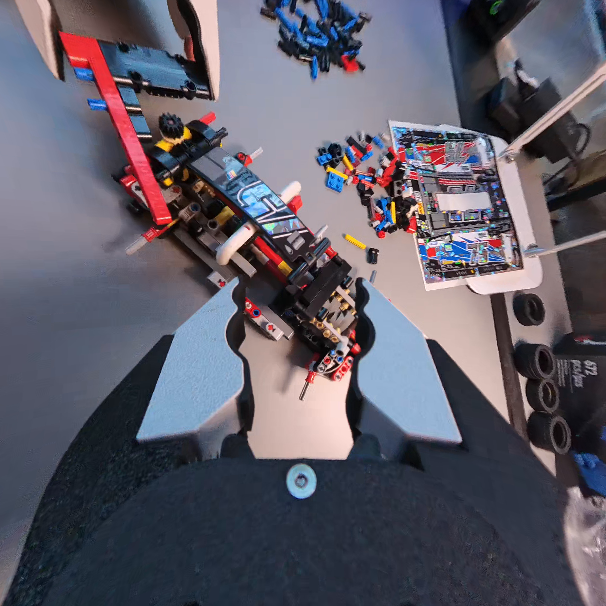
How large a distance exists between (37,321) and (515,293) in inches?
19.19

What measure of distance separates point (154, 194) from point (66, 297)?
3.60 inches

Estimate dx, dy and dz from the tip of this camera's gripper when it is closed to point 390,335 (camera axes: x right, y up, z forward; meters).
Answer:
(0.032, -0.026, -0.060)

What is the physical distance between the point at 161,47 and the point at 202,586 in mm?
325

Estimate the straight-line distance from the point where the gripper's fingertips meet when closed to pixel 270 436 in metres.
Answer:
0.130

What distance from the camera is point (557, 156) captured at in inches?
14.86

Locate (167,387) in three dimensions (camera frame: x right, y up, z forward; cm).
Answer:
(-3.9, -2.4, 7.2)

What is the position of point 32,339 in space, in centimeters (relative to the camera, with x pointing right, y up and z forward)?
(-16.4, -2.2, 15.5)

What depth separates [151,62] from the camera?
0.153 meters

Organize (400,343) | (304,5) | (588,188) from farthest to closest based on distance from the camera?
(588,188), (304,5), (400,343)

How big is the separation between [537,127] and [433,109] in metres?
0.120

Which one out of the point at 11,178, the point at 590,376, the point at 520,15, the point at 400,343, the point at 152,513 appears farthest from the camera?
the point at 520,15

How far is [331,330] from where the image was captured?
0.623 ft

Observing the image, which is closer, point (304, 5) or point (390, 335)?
point (390, 335)

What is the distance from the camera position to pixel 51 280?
6.39 inches

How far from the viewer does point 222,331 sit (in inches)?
3.66

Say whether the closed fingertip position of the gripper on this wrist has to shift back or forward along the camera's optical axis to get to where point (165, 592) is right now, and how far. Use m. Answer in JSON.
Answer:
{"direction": "back", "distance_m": 0.115}

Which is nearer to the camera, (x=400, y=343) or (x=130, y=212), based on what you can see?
(x=400, y=343)

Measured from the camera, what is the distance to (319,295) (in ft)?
0.570

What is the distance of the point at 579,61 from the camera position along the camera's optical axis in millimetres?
2365

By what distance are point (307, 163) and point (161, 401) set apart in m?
0.248

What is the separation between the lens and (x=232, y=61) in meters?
0.235

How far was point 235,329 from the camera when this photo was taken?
100 mm

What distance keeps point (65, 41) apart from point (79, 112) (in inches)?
2.55

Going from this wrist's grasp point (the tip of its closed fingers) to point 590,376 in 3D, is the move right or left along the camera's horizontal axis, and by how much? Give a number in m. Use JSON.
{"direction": "right", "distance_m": 0.348}

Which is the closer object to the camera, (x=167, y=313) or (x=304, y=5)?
(x=167, y=313)

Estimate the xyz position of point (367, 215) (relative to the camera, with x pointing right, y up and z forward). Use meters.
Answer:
(0.068, 0.092, 0.268)
